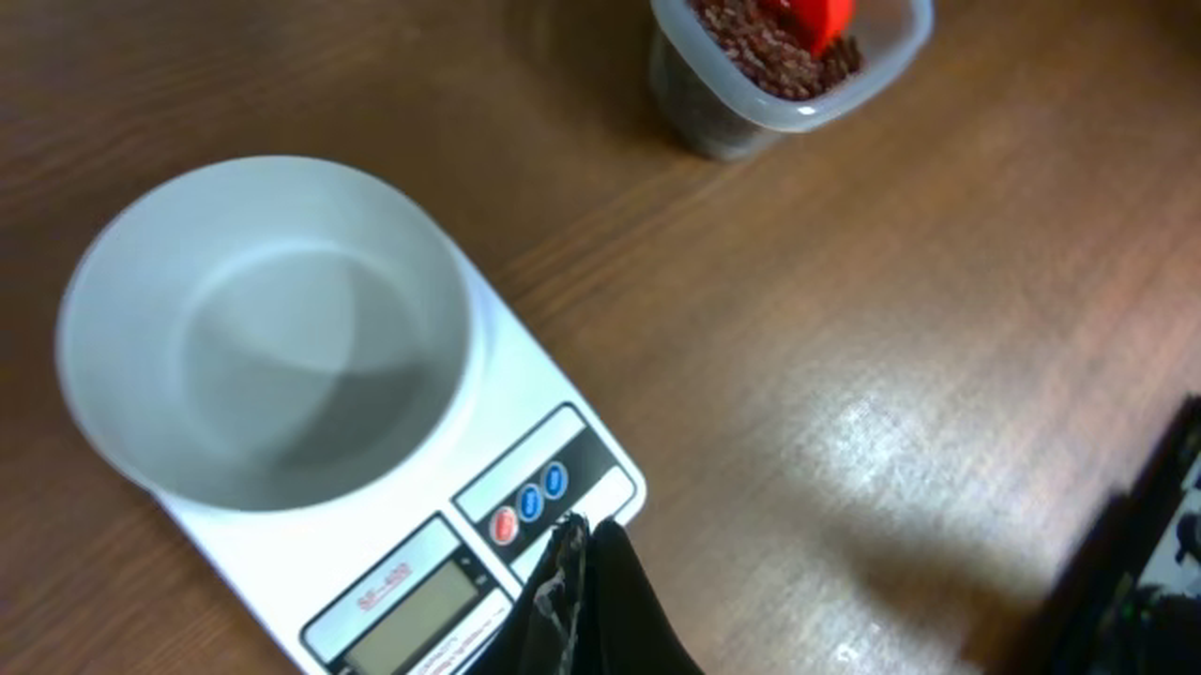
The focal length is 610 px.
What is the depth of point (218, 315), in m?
0.23
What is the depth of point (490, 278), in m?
0.31
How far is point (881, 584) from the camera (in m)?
0.33
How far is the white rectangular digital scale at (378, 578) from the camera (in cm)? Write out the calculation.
Real size ≈ 15.2 cm
Opposite edges: (262, 622), (563, 375)
Size in the image = √((563 − 262)² + (622 − 375)²) = 389 px
Distance = focal length × real size ÷ size in the image = 610 × 15.2 ÷ 389 = 23.8 cm
